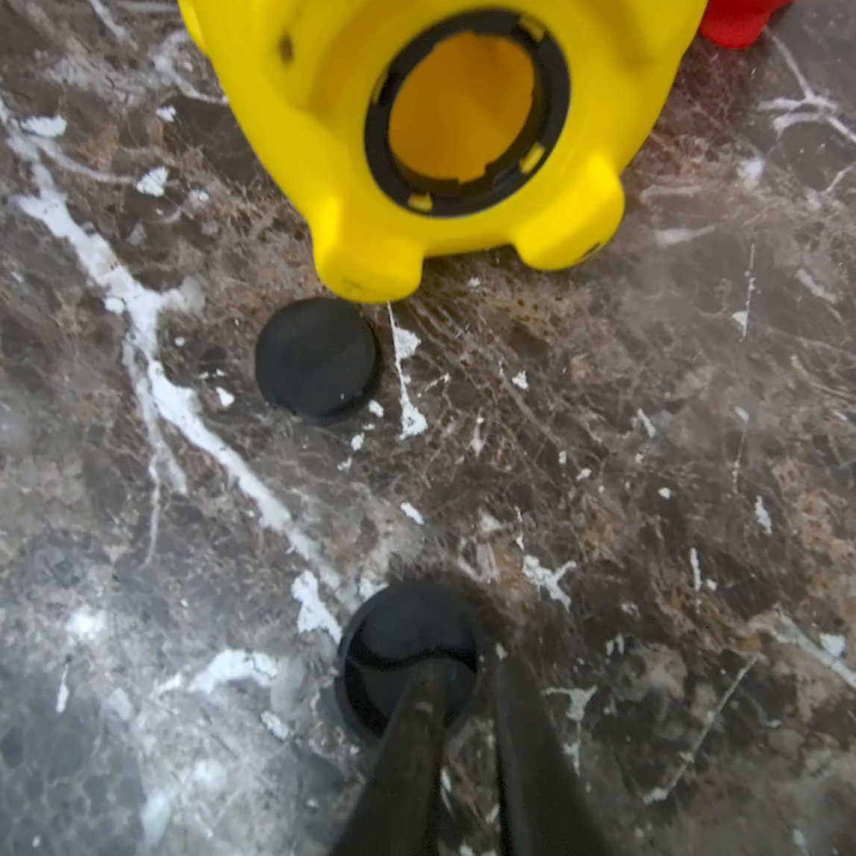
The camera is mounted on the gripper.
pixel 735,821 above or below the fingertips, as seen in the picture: Below.
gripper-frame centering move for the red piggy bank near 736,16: Right 100 millimetres and up 127 millimetres.
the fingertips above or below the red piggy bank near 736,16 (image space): Below.
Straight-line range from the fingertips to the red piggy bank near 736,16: 234 millimetres.
